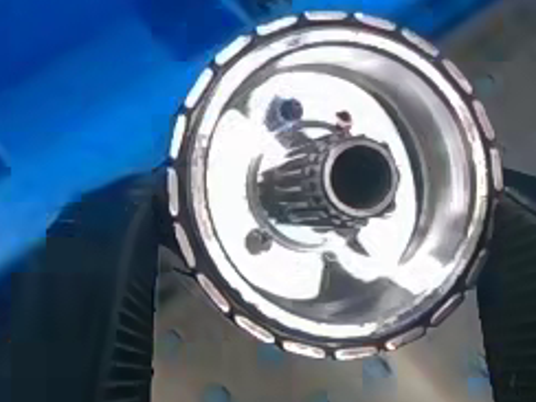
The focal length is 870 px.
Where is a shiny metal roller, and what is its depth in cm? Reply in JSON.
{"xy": [277, 146], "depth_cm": 9.8}
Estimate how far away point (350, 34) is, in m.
0.097
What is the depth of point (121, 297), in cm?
7.3
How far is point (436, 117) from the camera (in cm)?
9.6
